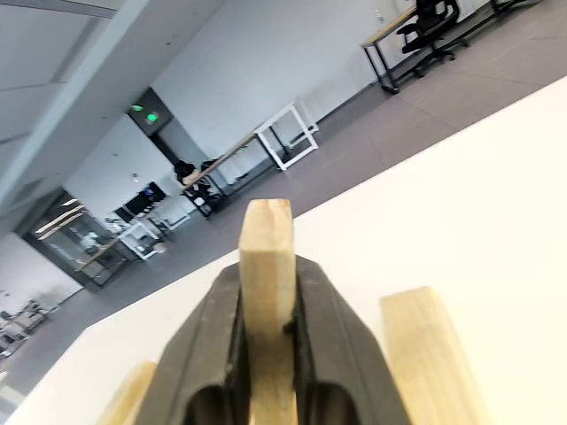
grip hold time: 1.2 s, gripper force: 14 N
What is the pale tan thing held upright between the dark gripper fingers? A wooden block
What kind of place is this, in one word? Office
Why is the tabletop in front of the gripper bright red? The tabletop isn't red; it is white.
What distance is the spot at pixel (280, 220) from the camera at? about 7.0 cm
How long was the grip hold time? 1.2 s
